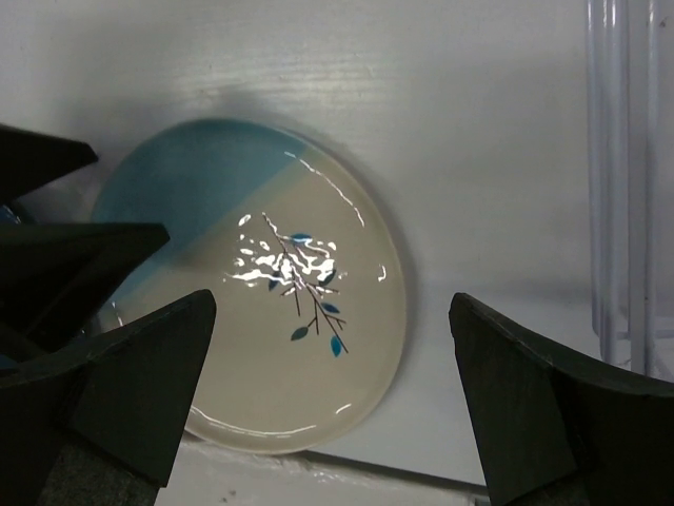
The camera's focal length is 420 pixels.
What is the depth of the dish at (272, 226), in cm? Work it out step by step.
Real size ≈ 20.6 cm
Edge pixels: (141, 144), (363, 417)
Apparent size = √((363 - 141)² + (417 - 144)²) = 352 px
Depth = focal length · real size / apparent size = 420 · 20.6 / 352 = 24.6 cm
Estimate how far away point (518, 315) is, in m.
0.21
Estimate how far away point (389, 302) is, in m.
0.23
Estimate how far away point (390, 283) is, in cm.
22.6
